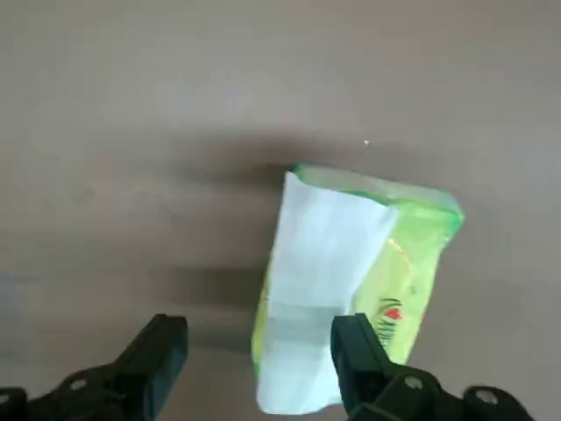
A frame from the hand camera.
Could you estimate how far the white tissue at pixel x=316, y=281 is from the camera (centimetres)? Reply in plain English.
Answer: The white tissue at pixel x=316, y=281 lies at roughly 16.4 centimetres from the camera.
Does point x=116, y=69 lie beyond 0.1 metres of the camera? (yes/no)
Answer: yes
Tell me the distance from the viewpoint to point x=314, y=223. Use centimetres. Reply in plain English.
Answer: Measured from the camera, point x=314, y=223 is 15.7 centimetres away.
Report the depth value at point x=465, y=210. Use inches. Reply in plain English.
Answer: The range from the camera to point x=465, y=210 is 9.4 inches.
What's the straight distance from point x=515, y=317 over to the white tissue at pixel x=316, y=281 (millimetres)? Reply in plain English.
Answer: Straight-line distance, point x=515, y=317 to the white tissue at pixel x=316, y=281: 196 millimetres.
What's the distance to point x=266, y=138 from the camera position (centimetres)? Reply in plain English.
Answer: Seen from the camera, point x=266, y=138 lies at a depth of 21.9 centimetres.
